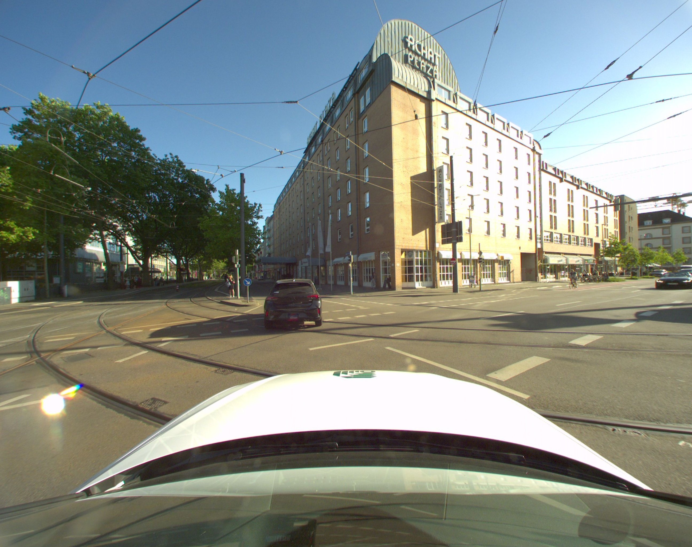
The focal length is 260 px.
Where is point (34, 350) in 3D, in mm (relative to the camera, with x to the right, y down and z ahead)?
(-7697, 1887, 6297)

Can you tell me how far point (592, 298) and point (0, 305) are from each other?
3423 cm

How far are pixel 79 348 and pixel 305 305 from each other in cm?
555

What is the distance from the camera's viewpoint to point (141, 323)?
9.88m

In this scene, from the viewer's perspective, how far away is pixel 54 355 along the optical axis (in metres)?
5.80

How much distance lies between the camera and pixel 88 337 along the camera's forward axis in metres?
7.55

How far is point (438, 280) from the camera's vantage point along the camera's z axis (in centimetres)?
2680

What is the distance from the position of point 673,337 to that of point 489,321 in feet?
11.8

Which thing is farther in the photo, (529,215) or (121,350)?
(529,215)

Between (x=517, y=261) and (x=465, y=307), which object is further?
(x=517, y=261)

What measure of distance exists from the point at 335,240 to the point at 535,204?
30.8 metres

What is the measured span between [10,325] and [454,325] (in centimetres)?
1671

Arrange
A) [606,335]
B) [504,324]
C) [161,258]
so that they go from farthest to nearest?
[161,258], [504,324], [606,335]

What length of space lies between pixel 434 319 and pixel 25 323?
16529 mm

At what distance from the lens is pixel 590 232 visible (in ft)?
170

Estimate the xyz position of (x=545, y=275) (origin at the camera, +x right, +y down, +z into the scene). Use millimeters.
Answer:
(31706, 580, 42291)

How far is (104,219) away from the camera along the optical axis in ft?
97.3

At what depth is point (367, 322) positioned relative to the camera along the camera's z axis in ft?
27.7

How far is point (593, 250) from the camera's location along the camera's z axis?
52567mm

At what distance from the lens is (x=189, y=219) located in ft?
124

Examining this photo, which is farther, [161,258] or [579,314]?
[161,258]

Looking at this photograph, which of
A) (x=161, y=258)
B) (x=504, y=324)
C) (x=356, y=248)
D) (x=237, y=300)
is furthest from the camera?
(x=161, y=258)

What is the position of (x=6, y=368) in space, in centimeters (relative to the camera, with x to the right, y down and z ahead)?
(-670, 185, 504)
